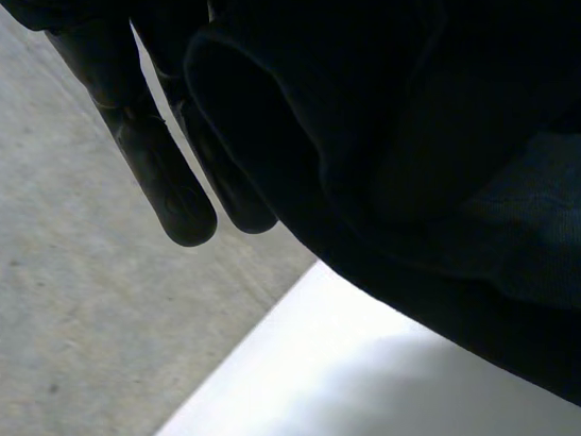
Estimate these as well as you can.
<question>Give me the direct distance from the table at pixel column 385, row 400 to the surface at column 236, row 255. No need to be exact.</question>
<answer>They're about 32 cm apart.</answer>
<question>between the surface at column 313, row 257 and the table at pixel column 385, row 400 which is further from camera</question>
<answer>The surface at column 313, row 257, it's more distant.</answer>
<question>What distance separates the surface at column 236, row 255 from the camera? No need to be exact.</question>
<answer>48 cm from the camera.</answer>
